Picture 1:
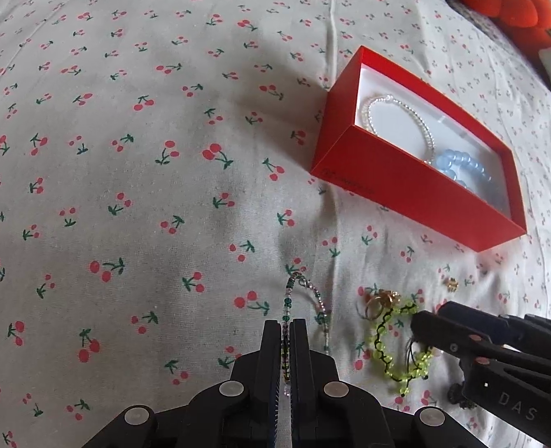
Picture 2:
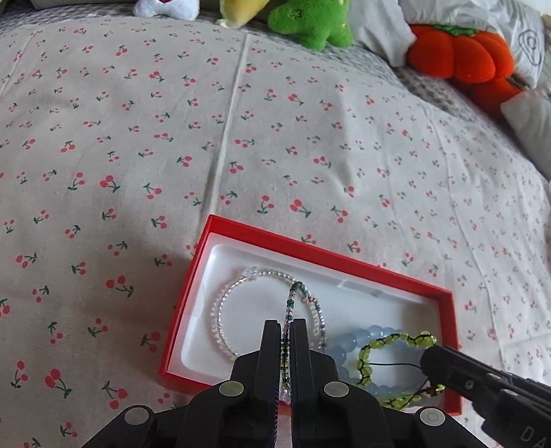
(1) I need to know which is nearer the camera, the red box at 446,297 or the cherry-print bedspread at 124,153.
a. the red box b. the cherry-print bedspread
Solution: a.
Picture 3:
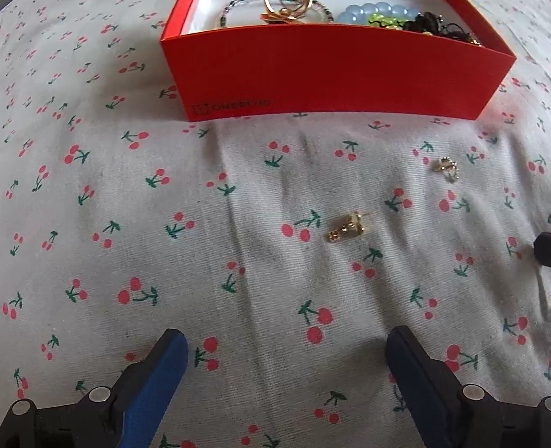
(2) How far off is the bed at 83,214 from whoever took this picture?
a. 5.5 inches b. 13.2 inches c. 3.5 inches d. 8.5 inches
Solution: a.
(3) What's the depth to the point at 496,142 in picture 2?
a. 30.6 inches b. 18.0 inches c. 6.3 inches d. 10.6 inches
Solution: b.
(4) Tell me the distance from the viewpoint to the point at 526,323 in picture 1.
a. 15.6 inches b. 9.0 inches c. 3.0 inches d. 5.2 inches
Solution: d.
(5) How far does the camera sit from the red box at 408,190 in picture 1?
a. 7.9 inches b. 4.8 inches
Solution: a.
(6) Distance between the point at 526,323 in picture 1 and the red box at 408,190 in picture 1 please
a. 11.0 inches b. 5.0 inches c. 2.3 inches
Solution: b.
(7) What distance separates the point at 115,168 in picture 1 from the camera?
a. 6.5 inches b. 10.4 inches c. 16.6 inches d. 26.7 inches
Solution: a.
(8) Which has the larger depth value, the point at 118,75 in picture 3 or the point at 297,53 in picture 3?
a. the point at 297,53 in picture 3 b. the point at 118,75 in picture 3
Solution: b.
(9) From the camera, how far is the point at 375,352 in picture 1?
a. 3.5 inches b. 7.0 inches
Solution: b.
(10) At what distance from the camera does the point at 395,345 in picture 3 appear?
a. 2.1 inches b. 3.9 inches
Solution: b.
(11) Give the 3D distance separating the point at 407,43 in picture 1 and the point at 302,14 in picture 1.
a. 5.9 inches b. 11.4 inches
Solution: a.
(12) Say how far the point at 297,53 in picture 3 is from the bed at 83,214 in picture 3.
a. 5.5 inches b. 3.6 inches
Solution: a.
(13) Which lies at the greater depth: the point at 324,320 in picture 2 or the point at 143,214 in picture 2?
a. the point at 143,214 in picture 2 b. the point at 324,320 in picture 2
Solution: a.
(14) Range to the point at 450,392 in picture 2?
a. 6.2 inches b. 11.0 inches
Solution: a.
